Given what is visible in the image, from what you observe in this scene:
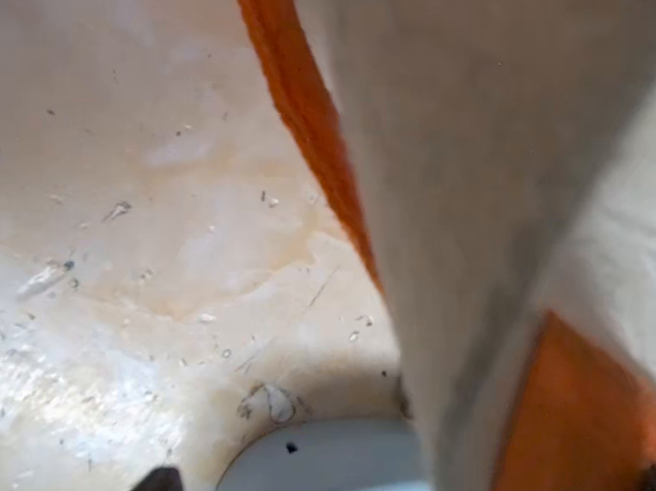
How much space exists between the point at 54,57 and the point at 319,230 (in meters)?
0.089

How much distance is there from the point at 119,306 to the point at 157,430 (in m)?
0.042

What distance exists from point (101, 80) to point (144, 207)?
0.034m

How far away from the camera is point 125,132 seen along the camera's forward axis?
0.161 meters

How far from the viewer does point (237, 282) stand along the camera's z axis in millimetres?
189

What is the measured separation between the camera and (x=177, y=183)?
171 millimetres

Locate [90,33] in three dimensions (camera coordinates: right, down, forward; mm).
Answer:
(-58, -51, 150)

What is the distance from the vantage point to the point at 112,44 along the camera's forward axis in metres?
0.153

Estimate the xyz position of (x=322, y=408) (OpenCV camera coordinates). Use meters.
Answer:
(0.000, 0.053, 0.219)

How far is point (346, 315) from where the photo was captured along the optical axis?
21.2 cm

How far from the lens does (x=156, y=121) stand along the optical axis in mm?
164

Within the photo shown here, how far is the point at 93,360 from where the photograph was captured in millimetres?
178

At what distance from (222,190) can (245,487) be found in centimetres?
8.9

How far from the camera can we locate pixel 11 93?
14.8cm

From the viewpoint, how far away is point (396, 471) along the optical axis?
20.5 centimetres

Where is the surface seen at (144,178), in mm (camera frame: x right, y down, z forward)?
(-49, -18, 167)
